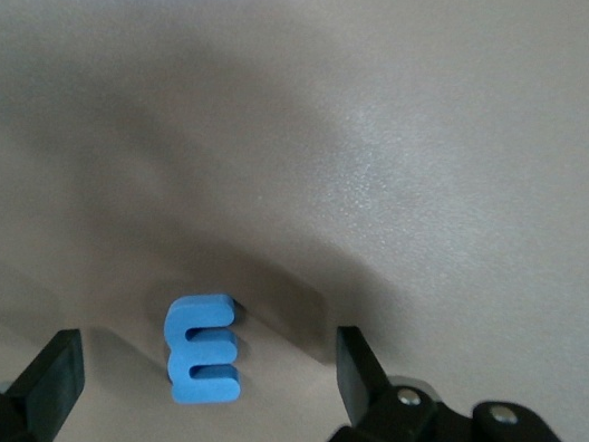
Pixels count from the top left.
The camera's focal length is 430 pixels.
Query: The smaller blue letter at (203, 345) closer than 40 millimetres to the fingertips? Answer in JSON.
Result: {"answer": true}
